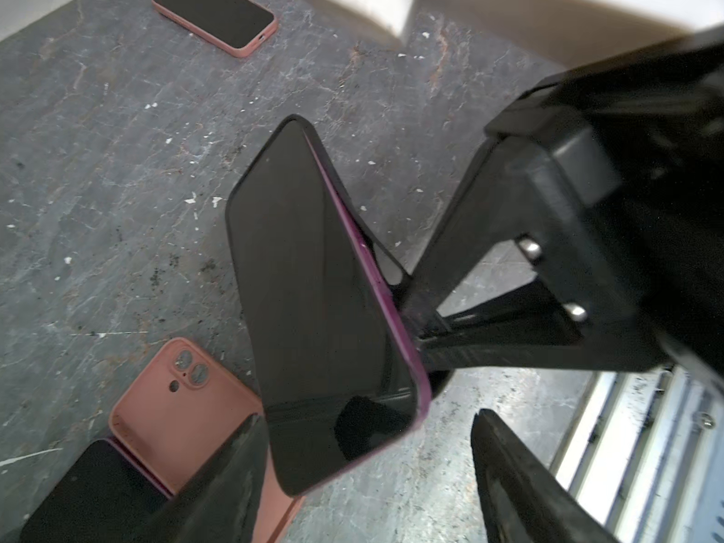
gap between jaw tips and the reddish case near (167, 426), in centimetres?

21.2 cm

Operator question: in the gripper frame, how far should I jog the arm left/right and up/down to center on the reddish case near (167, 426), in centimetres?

15.1 cm left, 11.9 cm down

